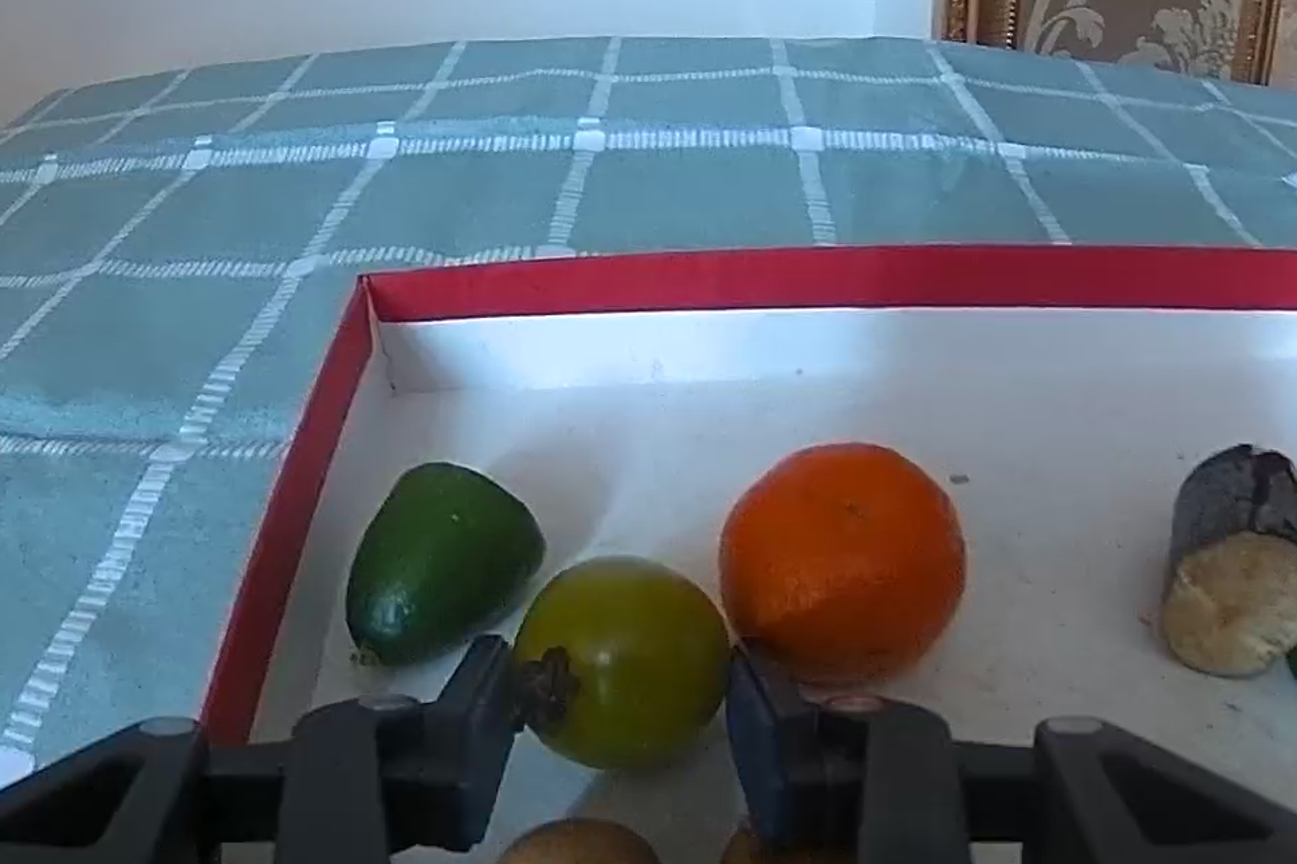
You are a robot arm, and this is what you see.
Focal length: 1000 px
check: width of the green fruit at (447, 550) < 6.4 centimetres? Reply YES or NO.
YES
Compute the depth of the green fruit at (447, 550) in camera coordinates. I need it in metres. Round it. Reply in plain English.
The green fruit at (447, 550) has a depth from the camera of 0.17 metres.
